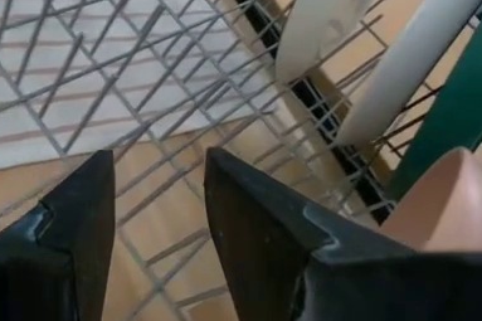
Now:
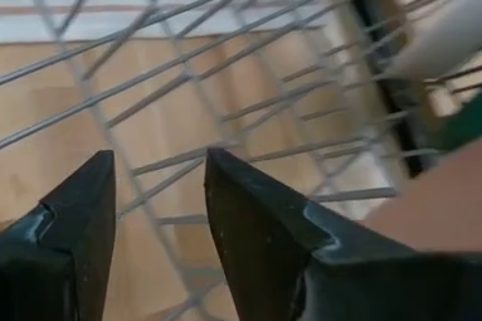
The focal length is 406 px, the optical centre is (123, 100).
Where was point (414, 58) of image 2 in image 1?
[356, 123]
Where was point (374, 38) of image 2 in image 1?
[317, 115]
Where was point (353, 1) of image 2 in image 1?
[293, 89]
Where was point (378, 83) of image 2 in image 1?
[333, 151]
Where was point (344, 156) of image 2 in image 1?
hidden
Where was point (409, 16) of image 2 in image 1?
[343, 92]
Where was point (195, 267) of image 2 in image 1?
out of view
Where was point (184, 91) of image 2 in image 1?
[174, 184]
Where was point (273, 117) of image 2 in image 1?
hidden
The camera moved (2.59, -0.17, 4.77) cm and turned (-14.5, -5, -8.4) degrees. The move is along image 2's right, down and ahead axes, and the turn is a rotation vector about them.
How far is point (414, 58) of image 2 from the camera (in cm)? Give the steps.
In image 1: (356, 123)
Lens distortion: small
Corrected for the turn = (356, 123) rotated by (14.5, 5, 8.4) degrees = (409, 57)
Disparity in x = 409 - 414 = -5 px, too small to triangulate
Depth: about 28.3 cm
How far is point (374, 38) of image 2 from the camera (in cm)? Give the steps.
In image 1: (317, 115)
Lens distortion: small
Corrected for the turn = (317, 115) rotated by (14.5, 5, 8.4) degrees = (369, 43)
Disparity in x = 369 - 374 = -5 px, too small to triangulate
Depth: about 42.6 cm
